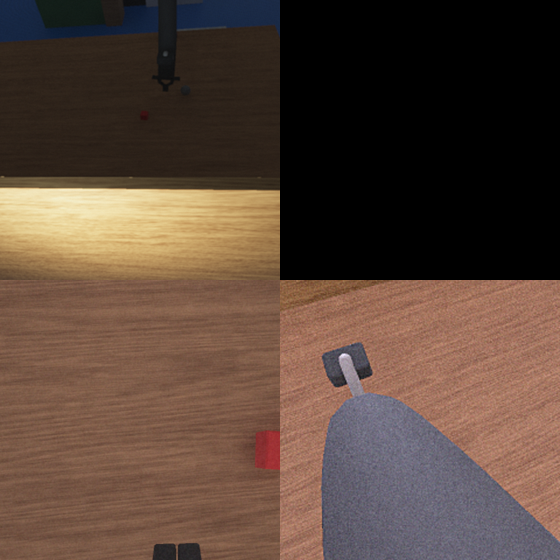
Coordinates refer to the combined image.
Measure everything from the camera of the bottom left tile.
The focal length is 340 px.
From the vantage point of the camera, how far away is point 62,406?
0.258 meters

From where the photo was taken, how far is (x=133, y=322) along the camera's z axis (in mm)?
262

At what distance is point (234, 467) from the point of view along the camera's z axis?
25.0cm

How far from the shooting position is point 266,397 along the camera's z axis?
25.4 cm

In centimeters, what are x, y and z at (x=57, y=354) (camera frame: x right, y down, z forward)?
(-6.0, -4.8, 26.2)

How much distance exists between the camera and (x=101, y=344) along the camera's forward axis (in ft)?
0.858

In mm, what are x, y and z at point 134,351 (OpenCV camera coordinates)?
(-3, -51, 260)

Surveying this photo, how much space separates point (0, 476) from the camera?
0.255 m

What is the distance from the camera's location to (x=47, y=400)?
259 mm

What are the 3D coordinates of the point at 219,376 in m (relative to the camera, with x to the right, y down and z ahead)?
(0.060, -0.033, 0.256)

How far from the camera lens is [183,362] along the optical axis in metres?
0.258

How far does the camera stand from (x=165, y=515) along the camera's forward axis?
24.8 centimetres
